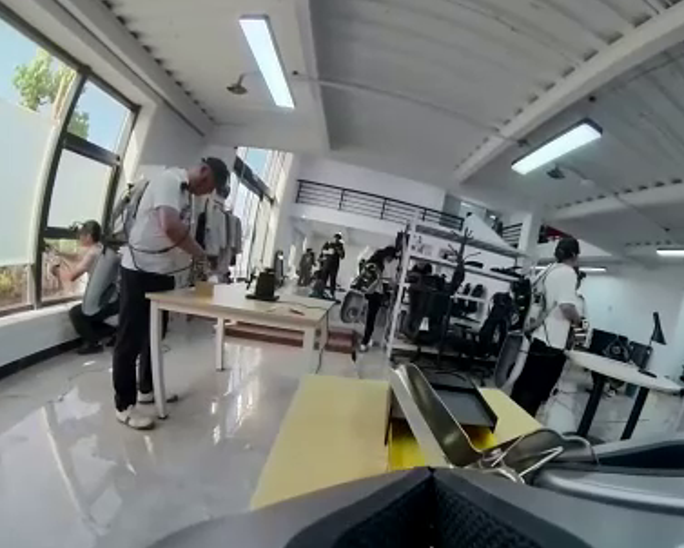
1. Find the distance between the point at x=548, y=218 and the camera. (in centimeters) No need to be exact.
~1008 cm
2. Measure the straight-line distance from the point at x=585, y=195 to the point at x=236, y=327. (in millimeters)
~13345 mm
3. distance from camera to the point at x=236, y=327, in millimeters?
~9423 mm
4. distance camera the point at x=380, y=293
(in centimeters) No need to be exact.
~894 cm
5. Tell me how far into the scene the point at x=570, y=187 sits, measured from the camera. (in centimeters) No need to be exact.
~773 cm
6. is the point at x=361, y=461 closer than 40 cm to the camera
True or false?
false
